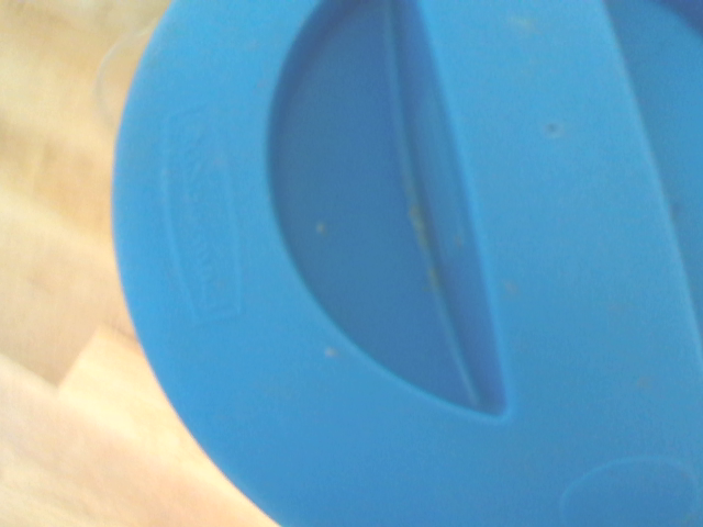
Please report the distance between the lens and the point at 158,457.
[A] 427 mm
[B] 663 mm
[A] 427 mm
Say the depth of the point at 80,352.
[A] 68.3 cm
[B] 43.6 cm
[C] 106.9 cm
[B] 43.6 cm
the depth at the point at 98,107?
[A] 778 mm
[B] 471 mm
[B] 471 mm
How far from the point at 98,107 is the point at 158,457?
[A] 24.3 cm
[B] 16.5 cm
[A] 24.3 cm
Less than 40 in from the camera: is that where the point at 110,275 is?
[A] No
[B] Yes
[B] Yes
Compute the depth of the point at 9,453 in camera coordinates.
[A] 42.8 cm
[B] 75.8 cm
[A] 42.8 cm
